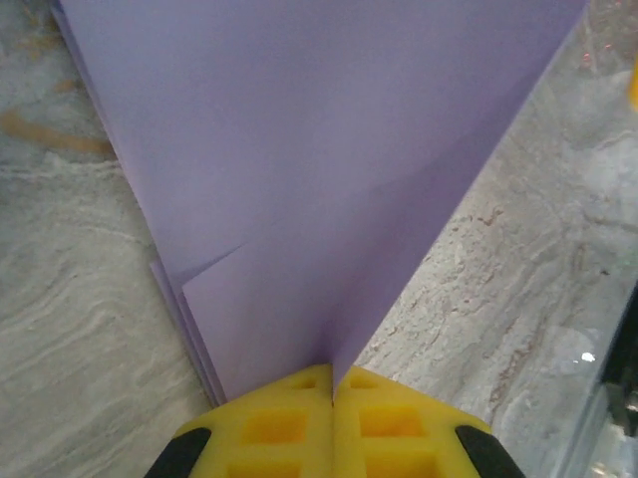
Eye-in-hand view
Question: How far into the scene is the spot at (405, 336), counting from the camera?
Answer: 11.5 centimetres.

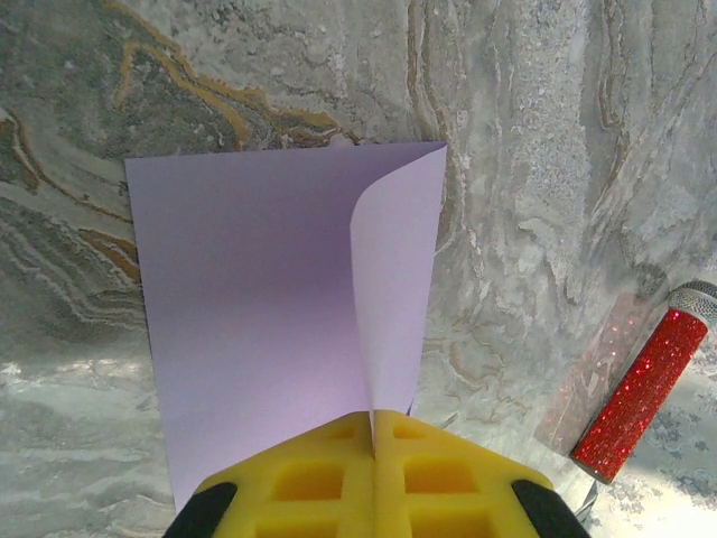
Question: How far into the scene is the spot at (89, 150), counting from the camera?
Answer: 7.9 centimetres.

